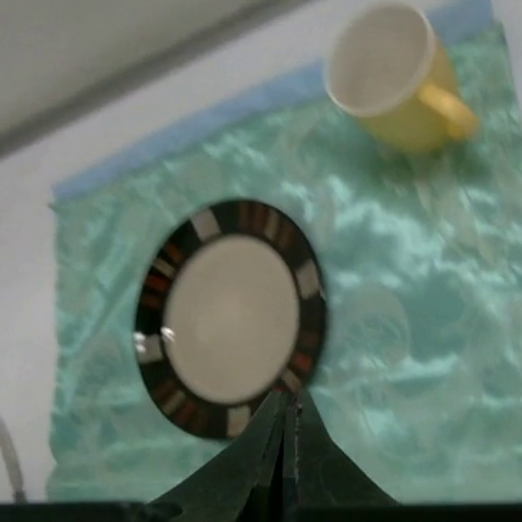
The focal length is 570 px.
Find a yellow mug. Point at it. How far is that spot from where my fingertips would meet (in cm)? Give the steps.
Where the fingertips would meet: at (291, 400), depth ≈ 14.9 cm
Yellow mug: at (389, 72), depth ≈ 41.1 cm
Ahead = object depth - fingertip depth = 41.1 - 14.9 = 26.2 cm
Right of the fingertips ≈ 6.2 cm
Down from the fingertips ≈ -20.4 cm
Straight-line distance = √(ahead² + right² + down²) = √(26.2² + 6.2² + (-20.4)²) = 33.8 cm
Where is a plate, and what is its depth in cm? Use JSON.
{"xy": [230, 309], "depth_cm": 53.4}
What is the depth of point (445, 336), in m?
0.43
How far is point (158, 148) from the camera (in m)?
0.62
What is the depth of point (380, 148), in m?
0.47
